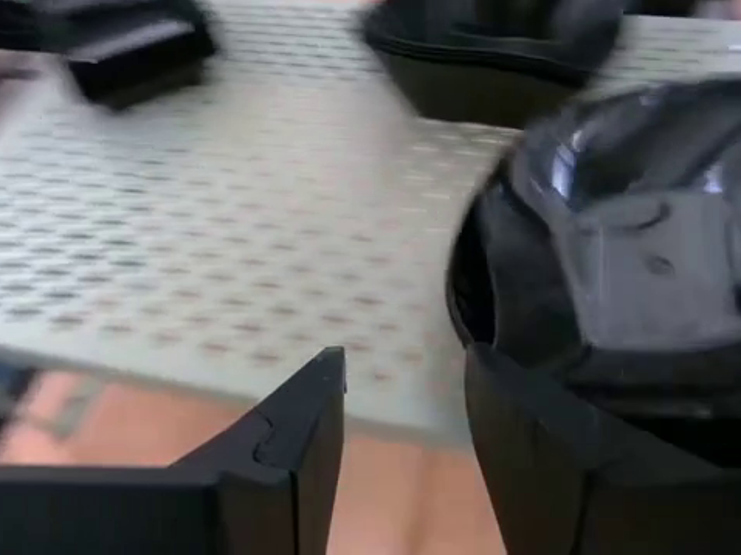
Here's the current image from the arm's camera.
### Which way is the corner plate seen at (661, 261) from the fingertips, left or right, and how far, in cm? Roughly is fine.
right by 5 centimetres

### In the picture from the camera on the wrist, what's the up/down difference between the corner plate seen at (661, 261) and the gripper's direction line, in cm? Roughly is fine.
up by 2 centimetres

